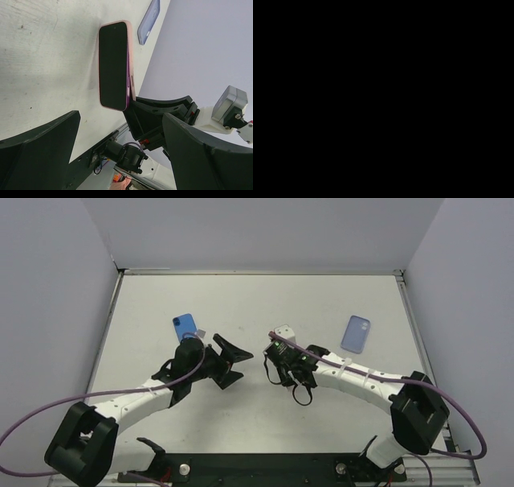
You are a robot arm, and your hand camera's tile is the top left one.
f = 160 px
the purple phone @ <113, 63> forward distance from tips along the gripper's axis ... 13.3 centimetres
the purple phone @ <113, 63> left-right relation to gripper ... left
